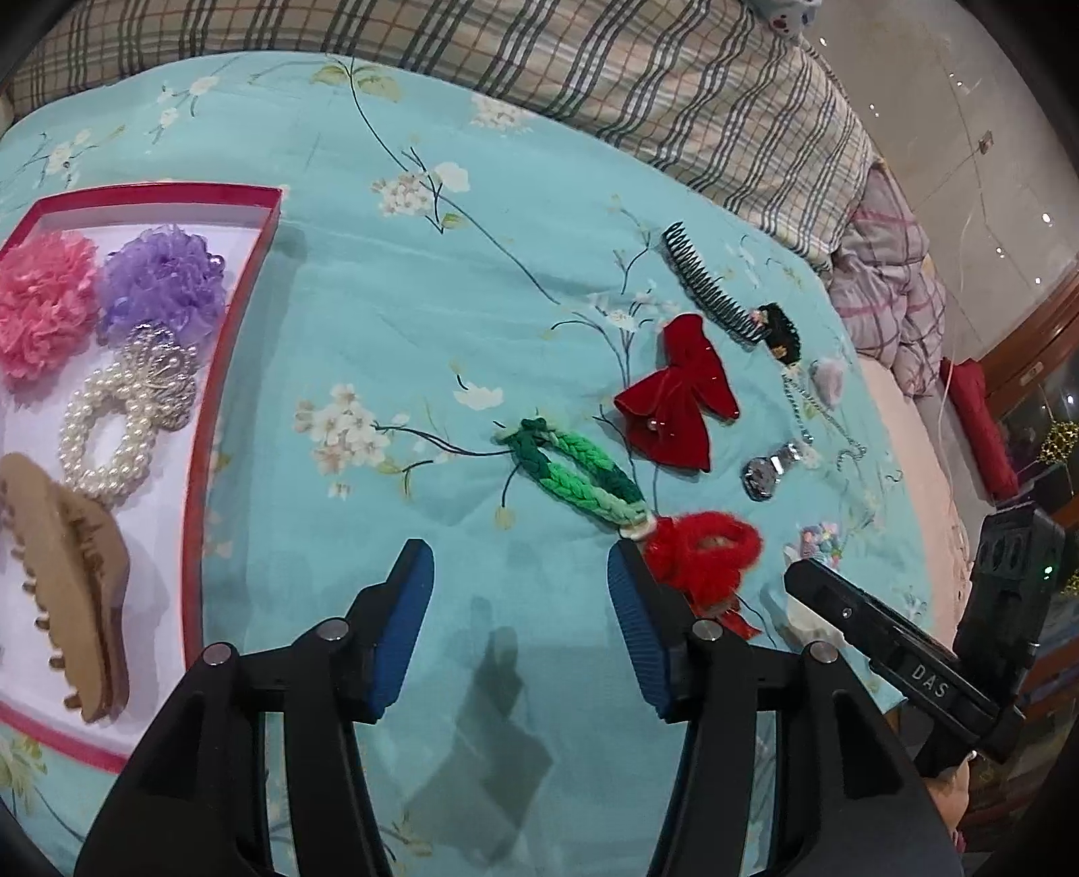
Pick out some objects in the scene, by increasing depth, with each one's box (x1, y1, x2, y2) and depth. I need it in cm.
- red fuzzy hair tie: [643, 511, 763, 640]; 18.8 cm
- green braided bracelet: [498, 418, 649, 528]; 20.8 cm
- red velvet bow: [614, 314, 739, 472]; 23.2 cm
- black hair comb: [662, 222, 764, 347]; 32.0 cm
- silver chain necklace: [782, 370, 867, 470]; 36.4 cm

